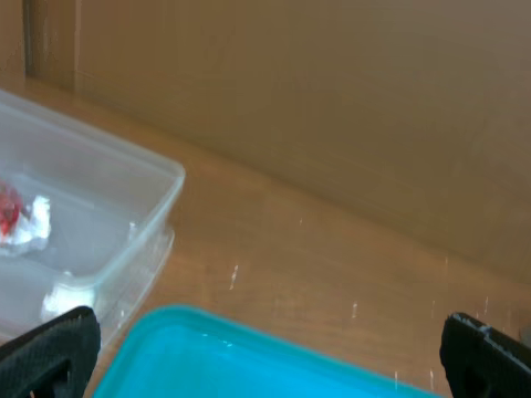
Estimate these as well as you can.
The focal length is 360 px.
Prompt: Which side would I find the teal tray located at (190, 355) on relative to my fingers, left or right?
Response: Left

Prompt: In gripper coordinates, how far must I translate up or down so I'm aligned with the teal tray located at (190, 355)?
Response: Down: 20.9 centimeters

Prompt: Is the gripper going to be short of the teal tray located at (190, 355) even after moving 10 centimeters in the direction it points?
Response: Yes

